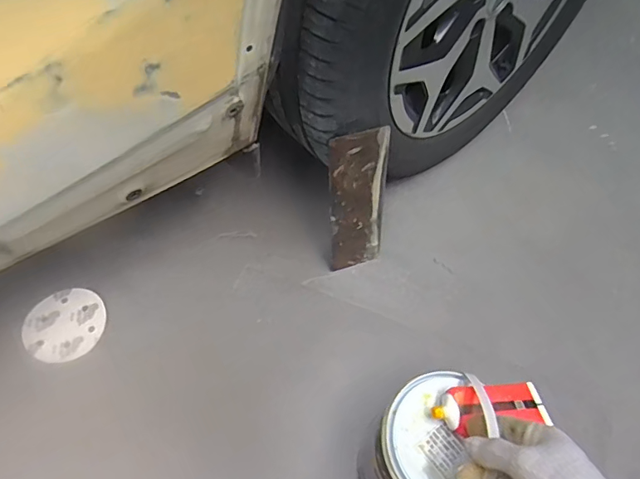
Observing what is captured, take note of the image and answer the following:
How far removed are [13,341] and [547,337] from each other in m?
0.85

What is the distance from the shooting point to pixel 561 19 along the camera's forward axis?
1017mm

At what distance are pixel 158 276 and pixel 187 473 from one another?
310mm

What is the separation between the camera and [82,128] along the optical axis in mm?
349

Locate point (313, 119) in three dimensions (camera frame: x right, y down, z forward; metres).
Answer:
(-0.009, -0.157, 0.630)

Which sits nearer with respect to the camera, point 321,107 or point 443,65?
point 321,107

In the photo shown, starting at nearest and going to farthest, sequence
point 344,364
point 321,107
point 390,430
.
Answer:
point 390,430, point 321,107, point 344,364

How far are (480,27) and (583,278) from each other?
1.490 feet

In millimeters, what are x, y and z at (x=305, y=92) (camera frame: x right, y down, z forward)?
(-18, -180, 591)

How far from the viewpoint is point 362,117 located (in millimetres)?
641

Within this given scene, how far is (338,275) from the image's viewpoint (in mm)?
825

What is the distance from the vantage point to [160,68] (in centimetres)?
36.9

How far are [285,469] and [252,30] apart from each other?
1.928 ft

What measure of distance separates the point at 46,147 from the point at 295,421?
53.7 centimetres

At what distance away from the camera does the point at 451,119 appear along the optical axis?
895 millimetres

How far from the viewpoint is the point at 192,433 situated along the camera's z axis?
71.9cm

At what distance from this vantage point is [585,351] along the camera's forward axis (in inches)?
31.35

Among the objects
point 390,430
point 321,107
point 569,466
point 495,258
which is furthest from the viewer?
point 495,258

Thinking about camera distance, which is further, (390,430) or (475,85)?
(475,85)

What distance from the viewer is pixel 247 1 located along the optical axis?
39.6cm

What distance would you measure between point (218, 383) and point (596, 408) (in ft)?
1.99

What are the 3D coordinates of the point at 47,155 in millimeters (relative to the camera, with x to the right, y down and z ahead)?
(-191, -59, 342)

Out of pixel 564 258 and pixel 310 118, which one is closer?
pixel 310 118
